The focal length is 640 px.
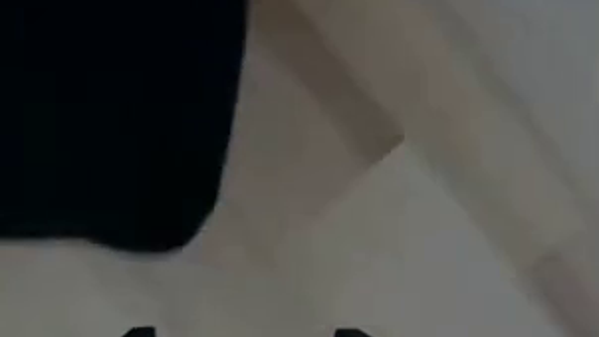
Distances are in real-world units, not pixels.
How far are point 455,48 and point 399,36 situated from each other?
0.014m

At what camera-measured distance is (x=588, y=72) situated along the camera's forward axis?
18.2cm

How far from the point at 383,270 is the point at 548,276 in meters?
0.043

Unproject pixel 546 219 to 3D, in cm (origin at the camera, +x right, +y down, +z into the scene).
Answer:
(6.4, 1.4, 18.3)

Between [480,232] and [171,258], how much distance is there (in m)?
0.083

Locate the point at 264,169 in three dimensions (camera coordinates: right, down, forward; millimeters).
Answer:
(-10, 0, 175)

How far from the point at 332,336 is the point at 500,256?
0.163 feet

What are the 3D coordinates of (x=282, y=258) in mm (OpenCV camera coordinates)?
(-5, 25, 177)

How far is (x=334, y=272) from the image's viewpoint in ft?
0.585

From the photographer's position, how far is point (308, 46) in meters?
0.175

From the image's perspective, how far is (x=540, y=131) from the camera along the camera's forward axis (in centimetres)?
18.2

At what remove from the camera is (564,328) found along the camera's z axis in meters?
0.185

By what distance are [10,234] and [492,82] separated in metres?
0.134

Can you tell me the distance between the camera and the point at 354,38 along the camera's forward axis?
176 mm

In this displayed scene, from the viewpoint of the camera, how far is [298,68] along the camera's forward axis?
175 millimetres

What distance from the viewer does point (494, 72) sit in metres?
0.180

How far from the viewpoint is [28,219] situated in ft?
0.532

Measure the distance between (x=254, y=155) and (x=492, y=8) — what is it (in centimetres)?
7.0
